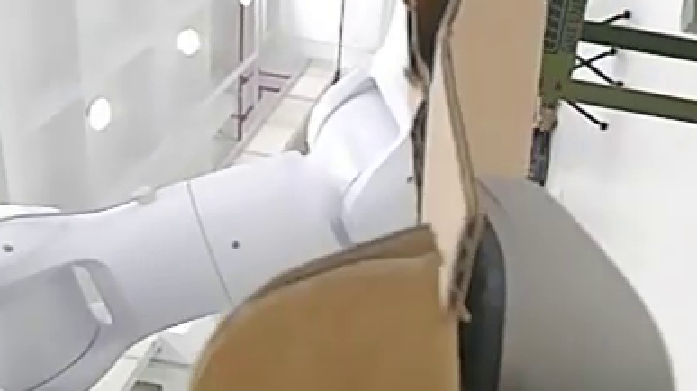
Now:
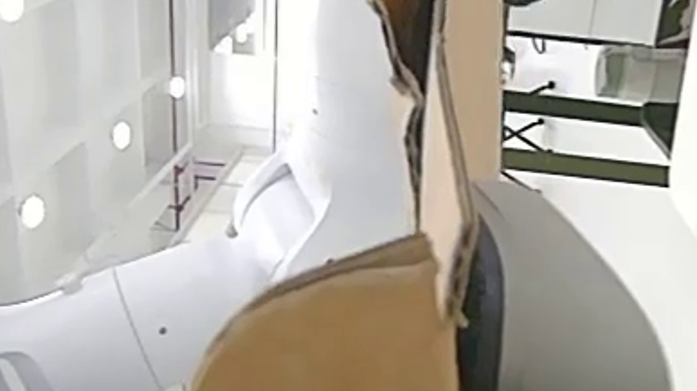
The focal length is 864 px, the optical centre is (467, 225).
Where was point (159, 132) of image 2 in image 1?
[226, 40]
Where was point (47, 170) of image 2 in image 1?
[116, 72]
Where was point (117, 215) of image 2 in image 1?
[182, 121]
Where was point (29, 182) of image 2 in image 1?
[98, 84]
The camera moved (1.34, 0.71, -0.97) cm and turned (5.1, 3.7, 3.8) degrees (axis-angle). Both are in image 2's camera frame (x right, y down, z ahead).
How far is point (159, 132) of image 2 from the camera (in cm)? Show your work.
In image 1: (226, 40)
Lens distortion: small
Without the rotation = (226, 40) rotated by (-5.1, -3.7, -3.8) degrees = (159, 134)
Parallax in y = 134 - 132 = 2 px, too small to triangulate
Depth ≈ 674.9 cm
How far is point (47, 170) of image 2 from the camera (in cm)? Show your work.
In image 1: (116, 72)
Lens distortion: small
Without the rotation = (116, 72) rotated by (-5.1, -3.7, -3.8) degrees = (46, 173)
Parallax in y = 173 - 170 = 3 px, too small to triangulate
Depth ≈ 556.0 cm
